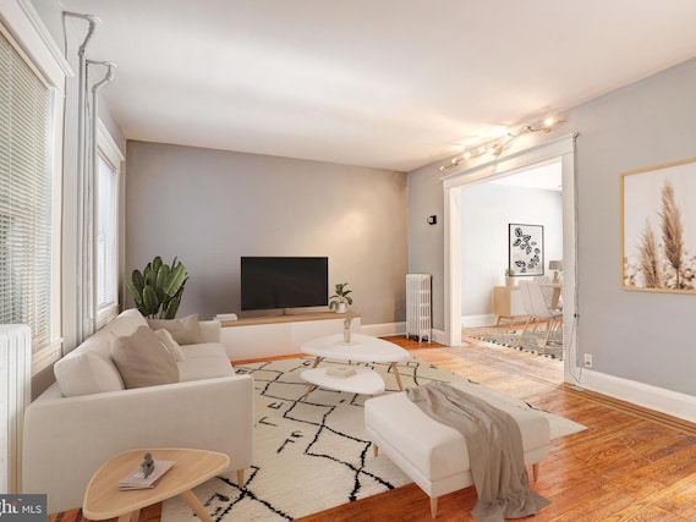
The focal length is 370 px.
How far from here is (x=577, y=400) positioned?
3109 millimetres

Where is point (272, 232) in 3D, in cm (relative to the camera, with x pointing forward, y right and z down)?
(512, -105, -39)

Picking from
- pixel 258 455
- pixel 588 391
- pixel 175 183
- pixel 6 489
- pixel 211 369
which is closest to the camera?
pixel 6 489

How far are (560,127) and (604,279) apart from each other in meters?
1.52

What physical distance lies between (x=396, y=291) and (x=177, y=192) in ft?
11.4

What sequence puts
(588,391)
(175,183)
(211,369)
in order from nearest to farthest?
(211,369) → (588,391) → (175,183)

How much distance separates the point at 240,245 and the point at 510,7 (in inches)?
154

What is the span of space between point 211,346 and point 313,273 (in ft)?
6.61

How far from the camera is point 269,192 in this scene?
5.11m

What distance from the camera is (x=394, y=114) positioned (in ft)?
12.0

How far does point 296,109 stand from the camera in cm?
355

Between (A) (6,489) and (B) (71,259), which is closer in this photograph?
(A) (6,489)

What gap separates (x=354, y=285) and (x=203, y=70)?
11.7 feet

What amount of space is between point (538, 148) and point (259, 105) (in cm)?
285

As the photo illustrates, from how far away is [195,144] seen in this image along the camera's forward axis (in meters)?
4.67

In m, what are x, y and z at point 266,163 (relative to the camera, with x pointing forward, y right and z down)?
(5.10, -1.13, -1.35)

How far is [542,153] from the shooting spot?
3.76 m

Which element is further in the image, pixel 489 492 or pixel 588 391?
pixel 588 391

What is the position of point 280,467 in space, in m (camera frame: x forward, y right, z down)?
(2.12, -0.38, 1.18)

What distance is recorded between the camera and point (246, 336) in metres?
4.49

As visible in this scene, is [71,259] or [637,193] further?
[637,193]

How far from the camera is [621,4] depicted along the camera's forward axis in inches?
81.8

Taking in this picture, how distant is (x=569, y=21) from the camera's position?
223cm
